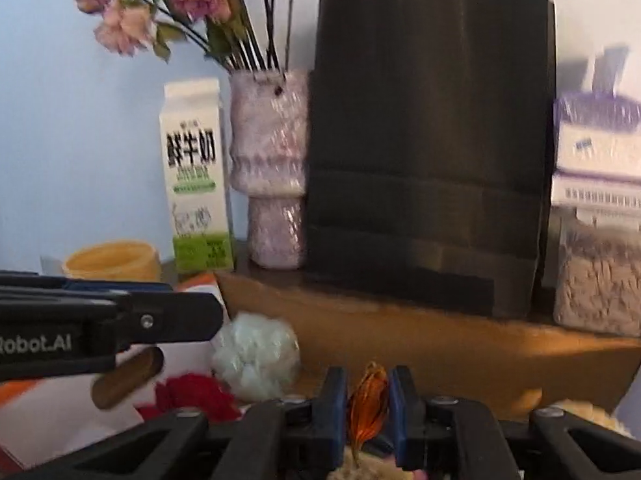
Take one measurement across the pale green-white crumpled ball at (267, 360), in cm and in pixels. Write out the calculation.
Real size: about 6.2 cm
Edge pixels: (213, 352), (300, 365)
Apparent size = sqrt((300 - 213)^2 + (365 - 352)^2) = 88 px
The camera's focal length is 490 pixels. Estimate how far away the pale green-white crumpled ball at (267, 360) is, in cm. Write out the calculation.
Depth = focal length * real size / apparent size = 490 * 6.2 / 88 = 34.5 cm
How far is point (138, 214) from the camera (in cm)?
86.0
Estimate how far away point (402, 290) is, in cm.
51.3
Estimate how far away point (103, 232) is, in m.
0.938
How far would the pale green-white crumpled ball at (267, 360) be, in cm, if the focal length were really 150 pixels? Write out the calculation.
Depth = focal length * real size / apparent size = 150 * 6.2 / 88 = 10.6 cm
